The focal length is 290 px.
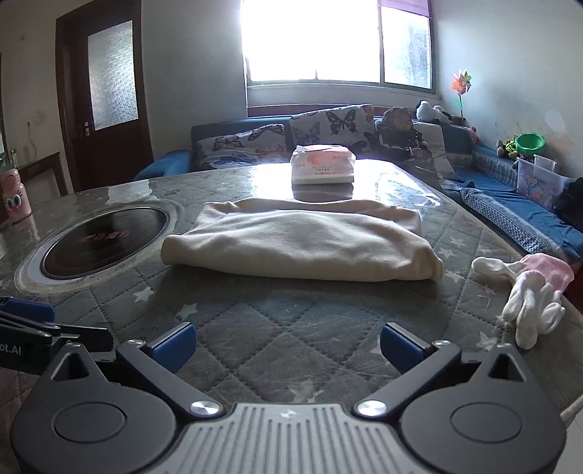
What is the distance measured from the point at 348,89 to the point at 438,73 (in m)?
1.124

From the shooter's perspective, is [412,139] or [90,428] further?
[412,139]

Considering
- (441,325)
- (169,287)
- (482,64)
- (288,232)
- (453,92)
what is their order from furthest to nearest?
(453,92) > (482,64) > (288,232) > (169,287) > (441,325)

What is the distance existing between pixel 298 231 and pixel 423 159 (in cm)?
172.9

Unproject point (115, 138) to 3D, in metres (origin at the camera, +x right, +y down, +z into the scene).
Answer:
(-1.540, -0.891, 2.053)

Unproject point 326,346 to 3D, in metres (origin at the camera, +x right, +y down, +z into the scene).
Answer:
(0.026, 0.078, 0.192)

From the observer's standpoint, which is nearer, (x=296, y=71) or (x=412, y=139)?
(x=412, y=139)

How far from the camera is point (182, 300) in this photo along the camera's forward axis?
242 millimetres

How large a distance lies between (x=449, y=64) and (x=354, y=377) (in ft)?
10.658

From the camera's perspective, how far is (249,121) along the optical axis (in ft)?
6.269

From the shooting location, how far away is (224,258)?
26.9cm

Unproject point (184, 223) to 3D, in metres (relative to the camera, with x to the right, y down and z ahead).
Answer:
(-0.157, -0.021, 0.399)

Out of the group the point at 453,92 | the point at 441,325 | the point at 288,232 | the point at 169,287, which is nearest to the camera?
the point at 441,325

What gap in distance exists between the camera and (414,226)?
306 mm

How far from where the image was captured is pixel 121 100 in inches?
80.11

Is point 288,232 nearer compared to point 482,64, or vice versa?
point 288,232

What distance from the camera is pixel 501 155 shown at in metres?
1.701

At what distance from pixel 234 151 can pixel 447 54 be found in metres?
2.468

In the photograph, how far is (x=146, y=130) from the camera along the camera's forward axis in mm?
1914

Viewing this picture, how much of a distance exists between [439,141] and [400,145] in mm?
471

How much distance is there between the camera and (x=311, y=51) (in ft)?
7.959

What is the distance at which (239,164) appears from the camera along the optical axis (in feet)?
5.636

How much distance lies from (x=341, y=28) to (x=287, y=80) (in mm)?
847
